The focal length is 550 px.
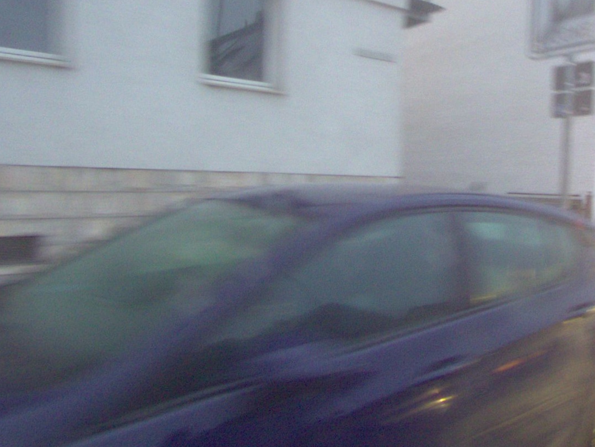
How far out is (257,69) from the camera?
562cm

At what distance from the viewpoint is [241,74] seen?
572 cm

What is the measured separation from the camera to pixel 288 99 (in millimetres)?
5724

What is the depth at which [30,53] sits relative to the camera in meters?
4.81

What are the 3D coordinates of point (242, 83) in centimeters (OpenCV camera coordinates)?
(-56, -139, 569)

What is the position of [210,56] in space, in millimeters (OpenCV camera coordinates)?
(-839, -1571, 5451)

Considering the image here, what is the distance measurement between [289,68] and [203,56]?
0.87 metres

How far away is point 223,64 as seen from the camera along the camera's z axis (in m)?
5.69

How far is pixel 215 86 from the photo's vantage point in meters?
5.34

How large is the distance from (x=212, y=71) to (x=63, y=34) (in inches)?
51.1

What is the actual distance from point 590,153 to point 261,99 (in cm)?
660

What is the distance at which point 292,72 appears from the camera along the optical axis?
18.7 ft

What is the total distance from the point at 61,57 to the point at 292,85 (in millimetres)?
2096

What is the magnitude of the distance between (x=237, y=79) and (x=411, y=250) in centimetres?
290

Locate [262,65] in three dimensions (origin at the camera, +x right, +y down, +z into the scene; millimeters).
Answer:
(-366, -1640, 5937)

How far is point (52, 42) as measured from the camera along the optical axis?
15.7 feet

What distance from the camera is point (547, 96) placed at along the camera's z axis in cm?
978
